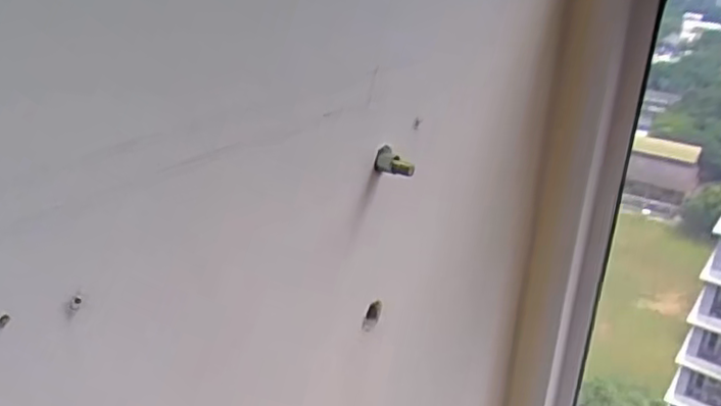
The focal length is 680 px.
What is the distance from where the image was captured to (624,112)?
72.7 cm

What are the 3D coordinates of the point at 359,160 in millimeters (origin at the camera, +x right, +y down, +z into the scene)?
(0, -29, 465)

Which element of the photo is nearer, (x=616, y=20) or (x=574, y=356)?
(x=616, y=20)

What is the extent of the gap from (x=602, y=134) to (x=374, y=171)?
0.366 metres

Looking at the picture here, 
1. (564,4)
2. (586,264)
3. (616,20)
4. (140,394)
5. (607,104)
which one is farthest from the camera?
(586,264)

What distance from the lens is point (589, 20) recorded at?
24.33 inches

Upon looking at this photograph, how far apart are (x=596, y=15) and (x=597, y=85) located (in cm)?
9.1

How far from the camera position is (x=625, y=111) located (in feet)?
2.386

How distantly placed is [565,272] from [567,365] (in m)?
0.135

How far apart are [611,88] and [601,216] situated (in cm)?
16.9

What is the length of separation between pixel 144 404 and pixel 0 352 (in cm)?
9.9

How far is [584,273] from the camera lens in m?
0.835

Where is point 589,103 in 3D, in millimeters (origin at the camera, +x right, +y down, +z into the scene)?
(237, -103, 703)

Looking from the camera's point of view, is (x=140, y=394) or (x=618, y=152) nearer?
(x=140, y=394)

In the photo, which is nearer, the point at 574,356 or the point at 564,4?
the point at 564,4

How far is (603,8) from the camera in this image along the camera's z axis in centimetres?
61.4

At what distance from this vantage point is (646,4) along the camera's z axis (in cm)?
65.4

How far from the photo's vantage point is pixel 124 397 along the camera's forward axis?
1.364 feet

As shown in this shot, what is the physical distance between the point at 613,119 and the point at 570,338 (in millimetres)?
301

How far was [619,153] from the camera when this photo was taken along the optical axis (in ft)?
2.482

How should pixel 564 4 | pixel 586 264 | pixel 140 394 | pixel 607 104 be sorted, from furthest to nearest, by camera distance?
pixel 586 264 → pixel 607 104 → pixel 564 4 → pixel 140 394

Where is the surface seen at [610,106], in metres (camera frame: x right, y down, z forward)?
(0.262, -0.101, 0.713)

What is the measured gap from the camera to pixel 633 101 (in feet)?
2.356
